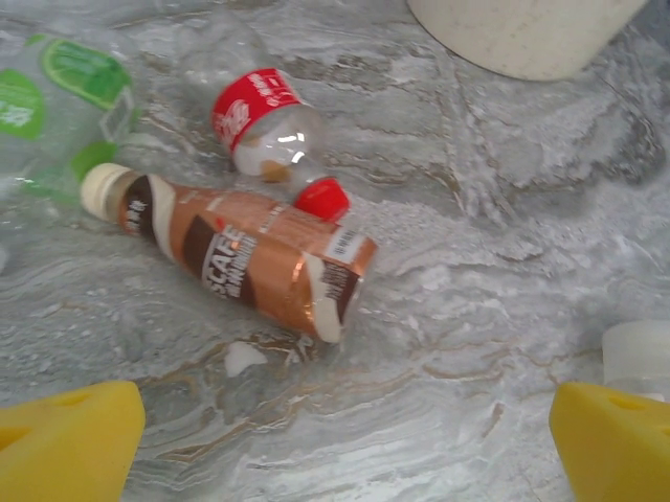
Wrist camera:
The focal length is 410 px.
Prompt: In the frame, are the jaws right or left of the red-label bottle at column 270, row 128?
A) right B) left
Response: A) right

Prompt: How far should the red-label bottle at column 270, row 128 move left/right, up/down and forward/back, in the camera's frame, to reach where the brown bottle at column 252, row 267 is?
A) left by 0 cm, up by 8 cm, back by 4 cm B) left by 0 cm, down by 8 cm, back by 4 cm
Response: B) left by 0 cm, down by 8 cm, back by 4 cm

